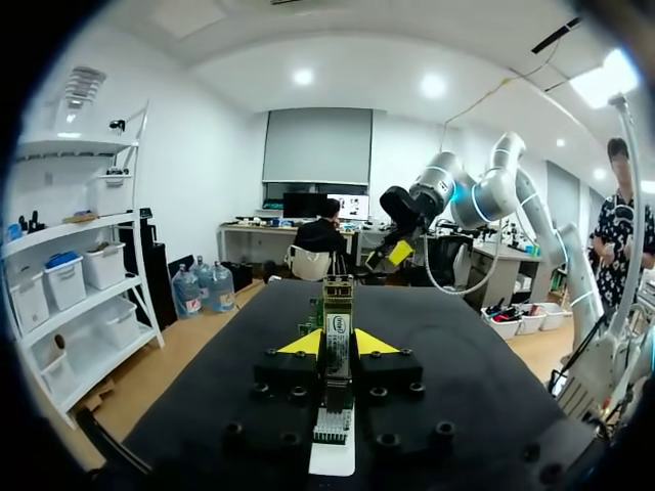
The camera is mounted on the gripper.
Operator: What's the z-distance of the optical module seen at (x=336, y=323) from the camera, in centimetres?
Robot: Depth: 11.0 cm.
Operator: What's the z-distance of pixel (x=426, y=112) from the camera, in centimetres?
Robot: Depth: 250.2 cm.
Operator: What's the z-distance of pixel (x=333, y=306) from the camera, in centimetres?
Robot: Depth: 11.1 cm.
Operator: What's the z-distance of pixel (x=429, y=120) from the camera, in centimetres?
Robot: Depth: 272.5 cm.
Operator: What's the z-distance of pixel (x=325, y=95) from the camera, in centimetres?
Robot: Depth: 237.6 cm.
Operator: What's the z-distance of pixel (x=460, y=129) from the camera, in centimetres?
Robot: Depth: 256.8 cm.
